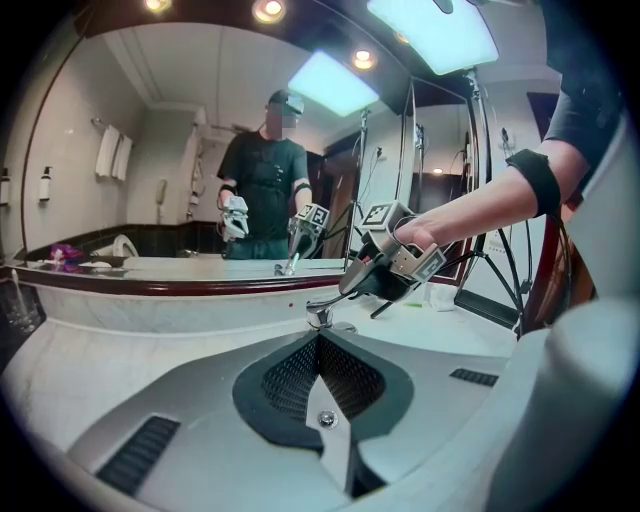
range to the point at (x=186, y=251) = 1.560 m
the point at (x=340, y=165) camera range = 1.682 m
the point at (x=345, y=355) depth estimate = 0.076 m
